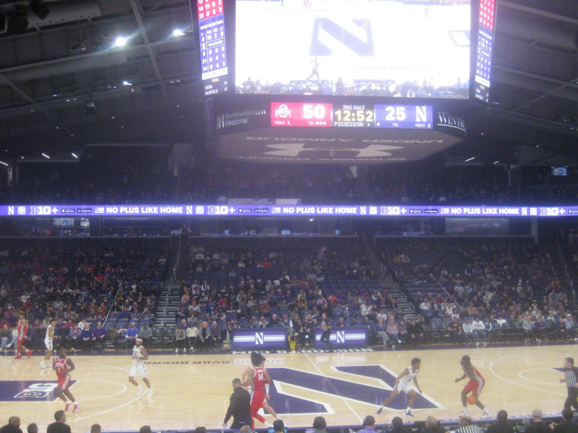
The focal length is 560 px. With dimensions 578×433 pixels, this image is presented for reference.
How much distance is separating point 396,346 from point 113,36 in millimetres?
14663

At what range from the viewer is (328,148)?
20785 mm

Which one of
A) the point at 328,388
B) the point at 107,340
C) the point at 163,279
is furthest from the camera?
the point at 163,279

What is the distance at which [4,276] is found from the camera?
26.8 metres

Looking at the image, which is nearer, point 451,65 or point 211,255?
point 451,65

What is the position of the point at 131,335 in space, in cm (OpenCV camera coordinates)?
(-568, 430, 2036)

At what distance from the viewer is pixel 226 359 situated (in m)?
18.7

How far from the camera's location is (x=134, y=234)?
3159cm

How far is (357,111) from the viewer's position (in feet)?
51.4

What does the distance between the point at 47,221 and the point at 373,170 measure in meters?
18.9

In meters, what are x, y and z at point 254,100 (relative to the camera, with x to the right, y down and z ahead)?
(-0.94, -3.19, 15.57)

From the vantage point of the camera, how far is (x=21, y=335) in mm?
19017

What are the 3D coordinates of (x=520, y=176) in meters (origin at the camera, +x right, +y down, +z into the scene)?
(14.27, -2.45, 34.59)

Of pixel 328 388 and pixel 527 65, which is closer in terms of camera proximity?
pixel 328 388

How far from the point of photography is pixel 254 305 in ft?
75.7

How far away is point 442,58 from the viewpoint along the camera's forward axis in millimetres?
15791

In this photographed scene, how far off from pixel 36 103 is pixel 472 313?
19.7 metres

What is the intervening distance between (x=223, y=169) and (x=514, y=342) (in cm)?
1852

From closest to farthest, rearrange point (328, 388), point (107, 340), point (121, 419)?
point (121, 419)
point (328, 388)
point (107, 340)

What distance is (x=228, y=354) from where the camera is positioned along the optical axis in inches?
776

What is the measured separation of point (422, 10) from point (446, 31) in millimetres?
874

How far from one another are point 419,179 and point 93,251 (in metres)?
19.2

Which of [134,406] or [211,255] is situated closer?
[134,406]
